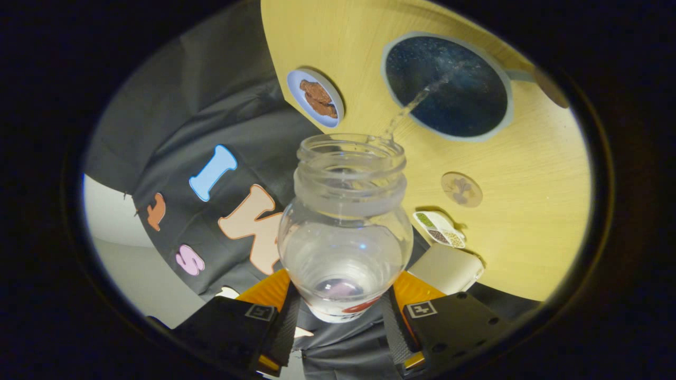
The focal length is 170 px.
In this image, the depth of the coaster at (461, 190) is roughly 28.1 cm.
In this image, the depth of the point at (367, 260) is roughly 7.4 cm.
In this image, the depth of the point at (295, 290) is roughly 9.6 cm.
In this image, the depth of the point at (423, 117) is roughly 11.2 cm.
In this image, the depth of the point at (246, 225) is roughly 66.7 cm.
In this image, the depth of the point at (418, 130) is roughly 26.3 cm.
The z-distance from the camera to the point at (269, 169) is 68.5 cm.
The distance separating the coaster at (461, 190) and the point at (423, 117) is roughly 24.7 cm.
